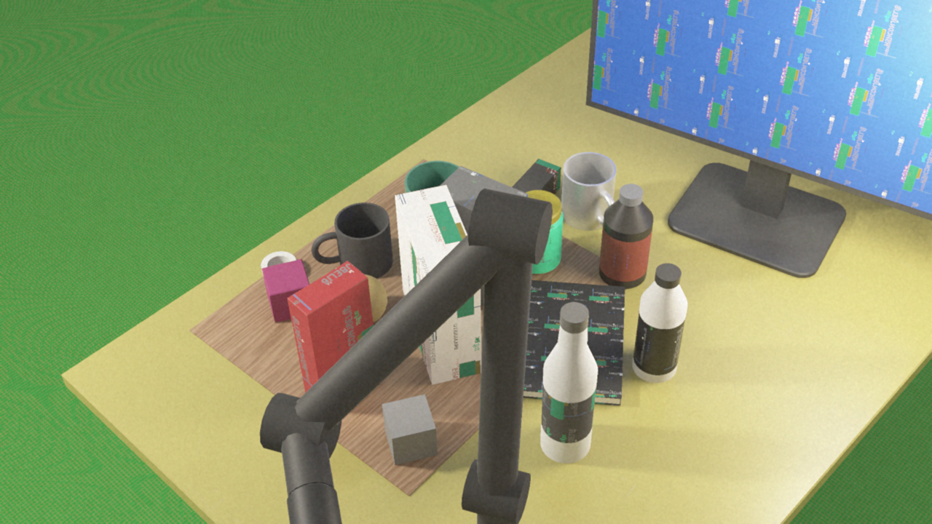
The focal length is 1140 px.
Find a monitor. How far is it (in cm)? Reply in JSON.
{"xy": [776, 110], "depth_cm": 149.6}
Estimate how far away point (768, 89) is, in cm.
148.1
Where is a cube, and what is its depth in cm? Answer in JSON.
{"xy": [284, 286], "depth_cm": 148.2}
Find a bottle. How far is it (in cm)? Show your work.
Location: (569, 390)
Edge pixels: (543, 380), (595, 385)
Apparent span = sqrt((595 - 543)^2 + (385 - 380)^2) = 52 px
True span: about 5.8 cm
Depth = focal length * true span / apparent span = 1140 * 5.8 / 52 = 127.2 cm
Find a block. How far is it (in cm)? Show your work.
Location: (410, 429)
Edge pixels: (403, 399), (417, 459)
Apparent span = sqrt((417 - 403)^2 + (459 - 399)^2) = 62 px
True span: about 7.3 cm
Depth = focal length * true span / apparent span = 1140 * 7.3 / 62 = 134.2 cm
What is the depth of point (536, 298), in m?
1.51
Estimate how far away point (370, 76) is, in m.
3.46
